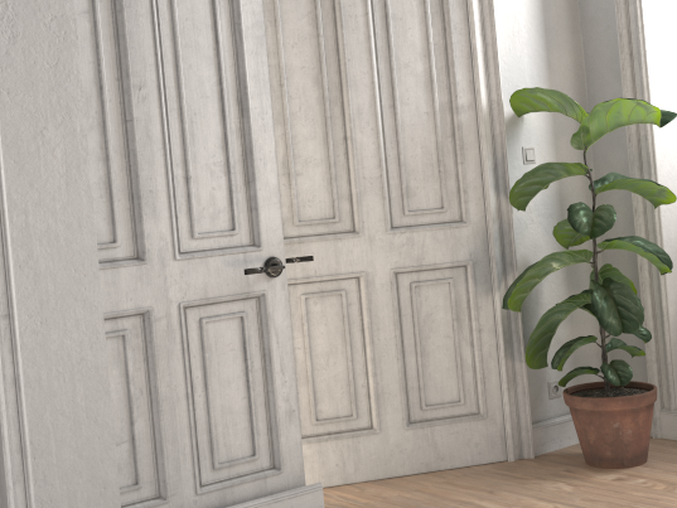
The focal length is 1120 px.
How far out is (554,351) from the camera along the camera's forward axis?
17.0 ft

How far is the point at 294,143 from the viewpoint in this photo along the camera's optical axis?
15.6 feet

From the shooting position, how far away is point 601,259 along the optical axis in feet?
17.6

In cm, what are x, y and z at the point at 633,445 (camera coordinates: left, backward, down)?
(-122, -470, 79)

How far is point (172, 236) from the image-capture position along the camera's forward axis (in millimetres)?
4029

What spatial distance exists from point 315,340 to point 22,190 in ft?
5.21

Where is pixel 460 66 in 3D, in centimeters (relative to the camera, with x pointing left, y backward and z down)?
(-54, -491, -83)

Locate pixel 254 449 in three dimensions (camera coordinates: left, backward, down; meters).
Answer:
(0.32, -4.25, 0.74)

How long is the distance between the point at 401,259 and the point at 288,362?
2.68 feet

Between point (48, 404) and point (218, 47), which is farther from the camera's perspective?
point (218, 47)

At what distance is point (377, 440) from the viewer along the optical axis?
4861mm

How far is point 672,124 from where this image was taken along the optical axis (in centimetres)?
514

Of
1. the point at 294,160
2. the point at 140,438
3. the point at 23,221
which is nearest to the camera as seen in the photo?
the point at 23,221

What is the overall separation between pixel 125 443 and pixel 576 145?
89.1 inches

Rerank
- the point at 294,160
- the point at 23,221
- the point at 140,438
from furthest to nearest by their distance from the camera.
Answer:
the point at 294,160
the point at 140,438
the point at 23,221

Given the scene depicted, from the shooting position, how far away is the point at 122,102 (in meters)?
3.94

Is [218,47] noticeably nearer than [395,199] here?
Yes

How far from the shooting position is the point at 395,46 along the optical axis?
15.9ft

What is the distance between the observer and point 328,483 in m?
4.82

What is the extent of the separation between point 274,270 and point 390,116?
1.05 meters

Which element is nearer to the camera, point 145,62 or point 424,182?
point 145,62

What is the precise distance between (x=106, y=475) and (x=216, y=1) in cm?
177

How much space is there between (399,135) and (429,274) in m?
0.62
